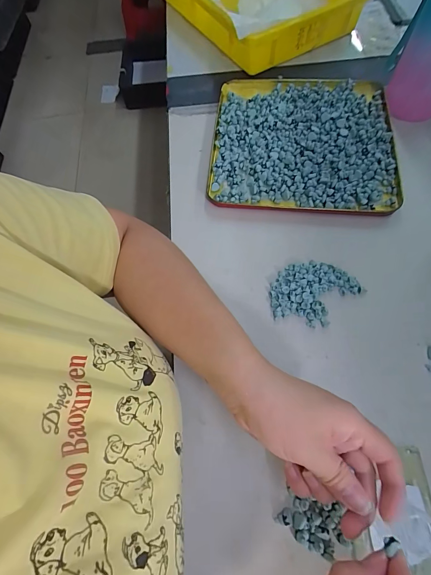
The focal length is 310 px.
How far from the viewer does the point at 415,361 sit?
1.005 feet

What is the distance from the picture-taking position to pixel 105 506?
18.5cm

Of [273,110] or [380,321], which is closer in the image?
[380,321]

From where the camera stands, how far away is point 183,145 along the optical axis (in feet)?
1.50

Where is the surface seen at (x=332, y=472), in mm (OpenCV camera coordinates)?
(77, 123, 203)

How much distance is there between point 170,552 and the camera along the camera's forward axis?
20.2 cm

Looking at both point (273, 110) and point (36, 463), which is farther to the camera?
point (273, 110)

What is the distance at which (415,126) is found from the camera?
17.01 inches

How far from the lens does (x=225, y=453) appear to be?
0.942ft

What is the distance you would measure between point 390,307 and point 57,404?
32.0 centimetres

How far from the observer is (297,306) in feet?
1.08

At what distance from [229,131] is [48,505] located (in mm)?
448

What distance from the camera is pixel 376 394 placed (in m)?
0.30

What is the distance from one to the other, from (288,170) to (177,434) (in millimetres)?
336

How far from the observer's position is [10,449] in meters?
0.15

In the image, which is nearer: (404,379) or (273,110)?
(404,379)

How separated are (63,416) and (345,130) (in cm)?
45.8

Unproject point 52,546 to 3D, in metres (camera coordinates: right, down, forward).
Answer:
(-0.083, 0.131, 0.155)

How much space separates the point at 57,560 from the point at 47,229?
0.673 ft

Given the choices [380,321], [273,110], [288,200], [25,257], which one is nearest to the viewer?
[25,257]

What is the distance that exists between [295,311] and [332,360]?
62 millimetres

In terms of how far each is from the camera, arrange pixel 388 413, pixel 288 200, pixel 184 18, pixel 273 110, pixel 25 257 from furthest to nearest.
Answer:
pixel 184 18 → pixel 273 110 → pixel 288 200 → pixel 388 413 → pixel 25 257

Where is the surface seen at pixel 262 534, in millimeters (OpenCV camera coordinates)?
(40, 208, 259)
